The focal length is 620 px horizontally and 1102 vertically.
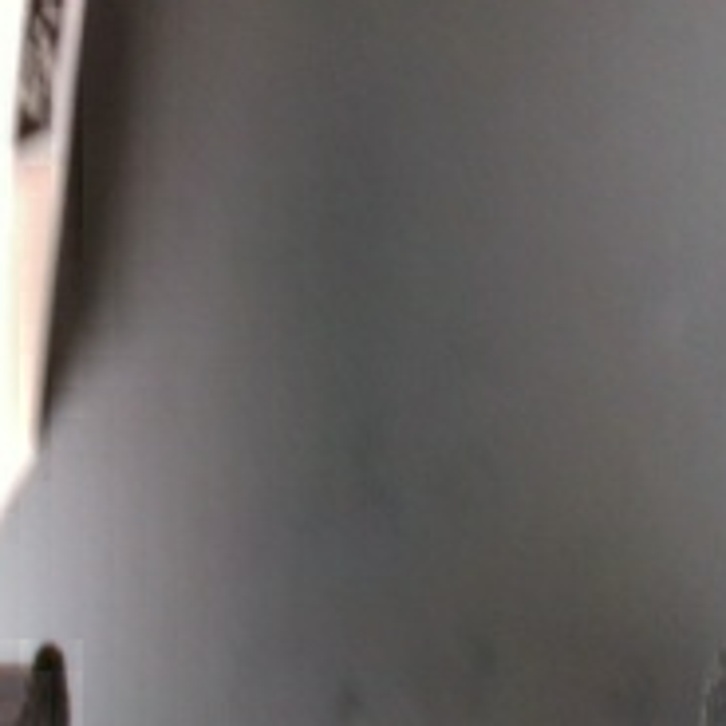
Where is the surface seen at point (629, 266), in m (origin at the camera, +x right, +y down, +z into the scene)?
(0.067, -0.014, 0.160)

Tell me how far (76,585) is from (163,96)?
0.082 metres

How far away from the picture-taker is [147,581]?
17.3cm

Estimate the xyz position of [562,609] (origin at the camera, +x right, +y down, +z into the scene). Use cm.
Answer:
(5.6, 3.9, 17.7)

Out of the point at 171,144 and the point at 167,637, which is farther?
the point at 167,637

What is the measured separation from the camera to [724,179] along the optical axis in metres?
0.157

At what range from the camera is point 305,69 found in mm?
151

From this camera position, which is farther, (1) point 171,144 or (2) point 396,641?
(2) point 396,641

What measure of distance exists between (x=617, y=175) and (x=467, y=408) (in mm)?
49

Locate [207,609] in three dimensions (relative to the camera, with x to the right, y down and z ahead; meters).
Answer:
(-0.044, 0.039, 0.175)

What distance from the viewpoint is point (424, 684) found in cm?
18.0

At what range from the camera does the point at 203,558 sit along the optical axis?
0.565 ft

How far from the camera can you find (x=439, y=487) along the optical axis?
17.0 cm

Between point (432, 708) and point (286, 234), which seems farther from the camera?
point (432, 708)

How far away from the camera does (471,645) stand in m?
0.178

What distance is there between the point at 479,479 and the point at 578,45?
66 millimetres

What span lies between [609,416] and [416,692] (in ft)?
0.226

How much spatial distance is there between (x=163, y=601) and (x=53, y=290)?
0.184 feet

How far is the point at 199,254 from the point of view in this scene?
0.158 metres

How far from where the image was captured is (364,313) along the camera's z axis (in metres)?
0.161

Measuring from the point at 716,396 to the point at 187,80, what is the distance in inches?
5.61
